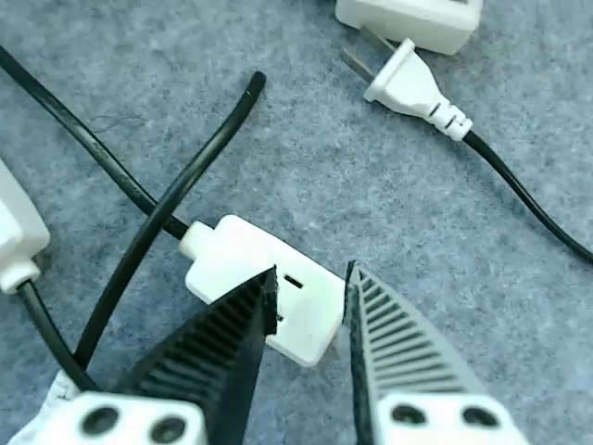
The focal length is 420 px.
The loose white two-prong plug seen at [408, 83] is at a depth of 15.7 centimeters.
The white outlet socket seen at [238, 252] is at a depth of 13.7 centimeters.
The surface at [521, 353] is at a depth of 16.0 centimeters.
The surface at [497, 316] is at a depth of 16.1 centimeters.
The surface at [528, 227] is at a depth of 16.6 centimeters.
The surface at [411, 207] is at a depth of 16.2 centimeters.
